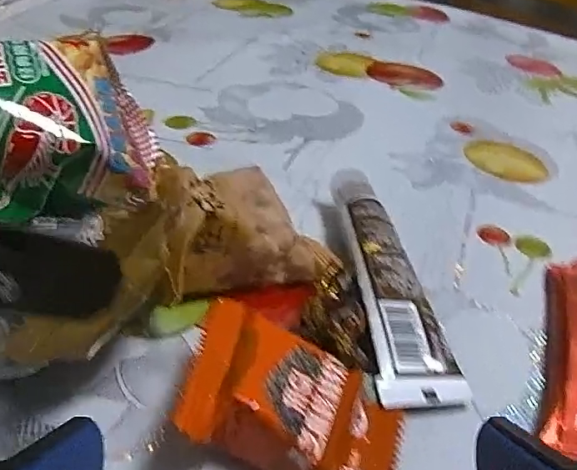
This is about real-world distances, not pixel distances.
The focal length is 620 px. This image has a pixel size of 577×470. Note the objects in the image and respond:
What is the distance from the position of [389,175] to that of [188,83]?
17.4 centimetres

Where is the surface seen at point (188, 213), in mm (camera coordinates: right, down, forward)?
(-36, -8, 222)

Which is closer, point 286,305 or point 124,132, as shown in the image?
point 286,305

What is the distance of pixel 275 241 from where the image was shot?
0.246 metres

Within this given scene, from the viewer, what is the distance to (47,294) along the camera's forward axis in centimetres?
12.4

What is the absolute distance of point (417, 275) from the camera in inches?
9.78

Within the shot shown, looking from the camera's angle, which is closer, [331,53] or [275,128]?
[275,128]

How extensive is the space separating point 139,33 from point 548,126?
0.349 metres

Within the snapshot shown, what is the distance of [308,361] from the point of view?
0.190m

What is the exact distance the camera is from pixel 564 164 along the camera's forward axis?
1.243ft

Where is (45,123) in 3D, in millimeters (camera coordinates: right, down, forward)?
(-99, -46, 239)

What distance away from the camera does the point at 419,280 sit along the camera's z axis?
246 millimetres

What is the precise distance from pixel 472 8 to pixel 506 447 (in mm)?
1349

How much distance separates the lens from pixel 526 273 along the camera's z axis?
0.277 meters

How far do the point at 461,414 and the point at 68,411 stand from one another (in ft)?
0.445

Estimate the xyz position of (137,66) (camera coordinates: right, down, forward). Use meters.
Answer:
(-0.115, -0.130, 0.456)

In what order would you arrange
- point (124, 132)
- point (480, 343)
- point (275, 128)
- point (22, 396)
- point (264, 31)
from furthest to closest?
point (264, 31) → point (275, 128) → point (124, 132) → point (480, 343) → point (22, 396)

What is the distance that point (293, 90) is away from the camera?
0.432 m

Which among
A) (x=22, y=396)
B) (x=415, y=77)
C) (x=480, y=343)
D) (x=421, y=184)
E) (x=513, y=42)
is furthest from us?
(x=513, y=42)

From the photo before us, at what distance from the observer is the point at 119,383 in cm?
20.7

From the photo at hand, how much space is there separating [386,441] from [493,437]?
73mm

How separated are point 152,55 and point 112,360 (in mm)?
325
